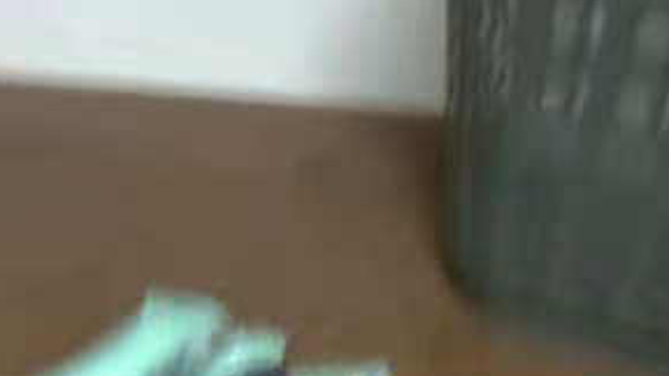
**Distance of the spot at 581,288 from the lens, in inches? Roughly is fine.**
Around 15 inches

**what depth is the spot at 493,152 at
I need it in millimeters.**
Around 370 millimeters

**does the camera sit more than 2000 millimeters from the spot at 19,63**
No

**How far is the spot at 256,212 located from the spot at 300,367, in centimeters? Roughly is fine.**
Around 14 centimeters

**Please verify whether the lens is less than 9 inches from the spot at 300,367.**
No

